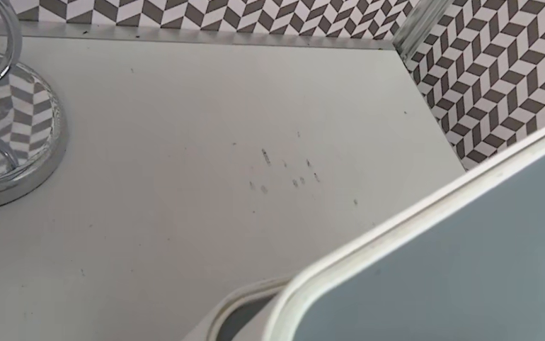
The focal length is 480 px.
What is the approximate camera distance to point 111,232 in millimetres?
432

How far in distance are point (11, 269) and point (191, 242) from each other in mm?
142

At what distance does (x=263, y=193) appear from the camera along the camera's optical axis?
52.3 cm

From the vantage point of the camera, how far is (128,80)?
52.4cm

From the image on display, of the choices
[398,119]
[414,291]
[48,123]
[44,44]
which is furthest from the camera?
[398,119]

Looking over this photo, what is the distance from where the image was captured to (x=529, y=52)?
0.625 m

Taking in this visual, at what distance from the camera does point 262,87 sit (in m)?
0.610

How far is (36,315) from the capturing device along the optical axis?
0.377 meters

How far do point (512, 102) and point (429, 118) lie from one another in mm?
121

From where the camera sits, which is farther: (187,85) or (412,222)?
(187,85)

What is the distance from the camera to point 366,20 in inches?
28.43

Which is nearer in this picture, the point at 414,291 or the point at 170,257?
the point at 414,291

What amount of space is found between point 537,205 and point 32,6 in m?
0.522

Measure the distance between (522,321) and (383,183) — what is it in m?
0.506

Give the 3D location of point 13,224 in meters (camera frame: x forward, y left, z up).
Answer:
(0.404, 0.202, -0.039)

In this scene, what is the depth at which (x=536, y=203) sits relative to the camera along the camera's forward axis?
4.71 inches

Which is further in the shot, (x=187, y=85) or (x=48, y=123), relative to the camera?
(x=187, y=85)

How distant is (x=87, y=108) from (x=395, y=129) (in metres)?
0.403

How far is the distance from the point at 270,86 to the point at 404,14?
0.284 meters

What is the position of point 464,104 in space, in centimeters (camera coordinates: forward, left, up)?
(72.4, -31.0, 9.9)

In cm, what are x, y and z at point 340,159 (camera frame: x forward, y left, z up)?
(59.9, -9.2, 1.3)

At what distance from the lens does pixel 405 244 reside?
4.15 inches

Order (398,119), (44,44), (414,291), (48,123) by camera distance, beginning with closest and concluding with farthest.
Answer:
(414,291) → (48,123) → (44,44) → (398,119)
